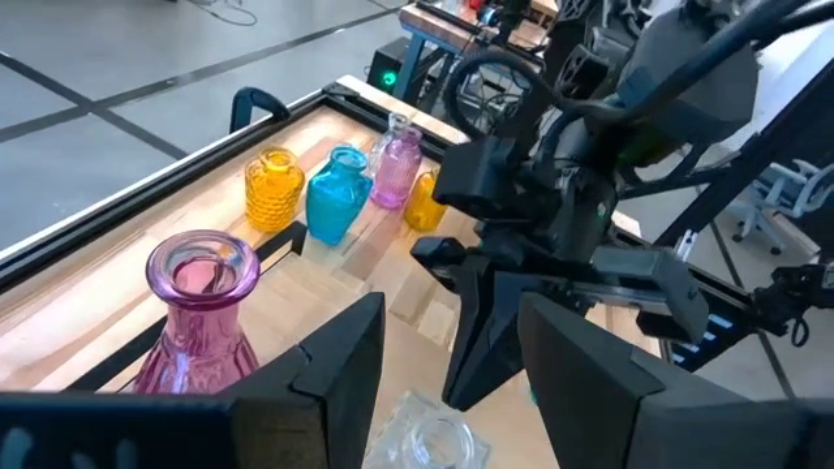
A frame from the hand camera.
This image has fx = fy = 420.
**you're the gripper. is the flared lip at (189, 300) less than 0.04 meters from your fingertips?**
No.

